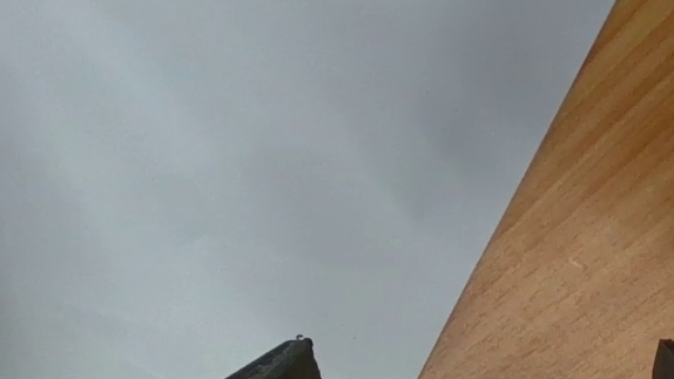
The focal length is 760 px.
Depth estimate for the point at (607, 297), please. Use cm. Around 17cm.
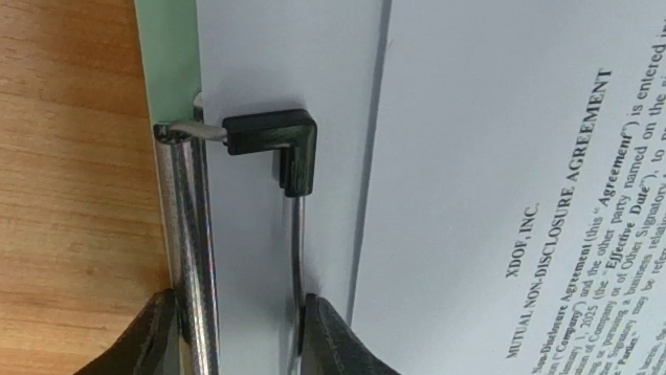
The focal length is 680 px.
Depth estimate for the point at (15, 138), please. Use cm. Around 12cm.
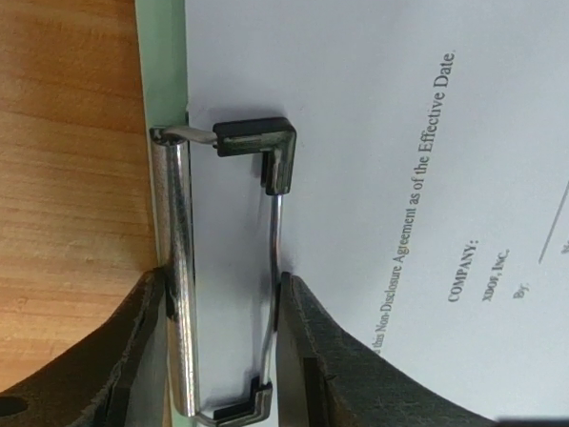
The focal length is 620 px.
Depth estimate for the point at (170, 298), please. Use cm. Around 14cm.
